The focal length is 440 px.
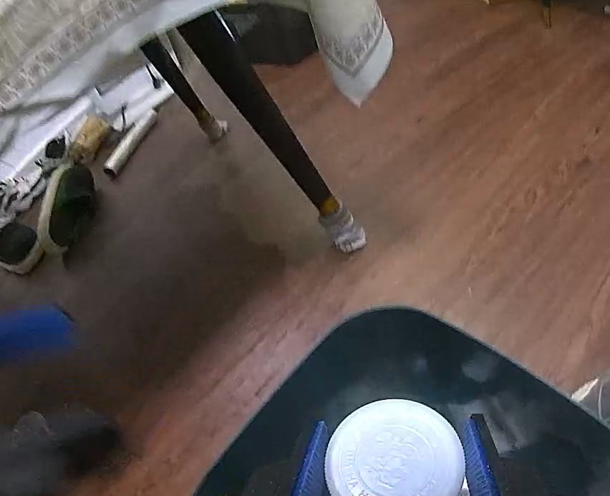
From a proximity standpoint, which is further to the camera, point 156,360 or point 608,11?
point 608,11

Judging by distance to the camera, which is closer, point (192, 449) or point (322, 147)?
point (192, 449)

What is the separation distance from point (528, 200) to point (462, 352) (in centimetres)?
48.1

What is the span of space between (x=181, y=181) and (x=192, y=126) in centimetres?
24.0

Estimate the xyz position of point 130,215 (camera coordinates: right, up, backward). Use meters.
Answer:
(-0.413, 0.086, -0.983)

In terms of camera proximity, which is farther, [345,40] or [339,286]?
[339,286]

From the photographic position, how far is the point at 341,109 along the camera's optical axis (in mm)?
961

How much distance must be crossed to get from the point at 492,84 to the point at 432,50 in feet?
0.786

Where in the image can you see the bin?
[281, 460]

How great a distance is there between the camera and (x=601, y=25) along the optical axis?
37.88 inches

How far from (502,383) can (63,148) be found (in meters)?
1.402

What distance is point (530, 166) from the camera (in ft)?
2.249

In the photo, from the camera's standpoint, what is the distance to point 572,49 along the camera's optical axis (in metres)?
0.901

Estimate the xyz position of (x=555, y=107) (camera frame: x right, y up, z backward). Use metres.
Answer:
(0.494, 0.310, -0.768)

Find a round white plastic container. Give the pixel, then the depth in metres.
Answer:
(394,467), 0.100 metres

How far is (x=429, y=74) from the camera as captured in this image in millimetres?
959

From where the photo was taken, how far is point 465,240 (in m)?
0.630

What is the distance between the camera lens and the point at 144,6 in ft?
0.972

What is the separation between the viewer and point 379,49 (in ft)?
1.263
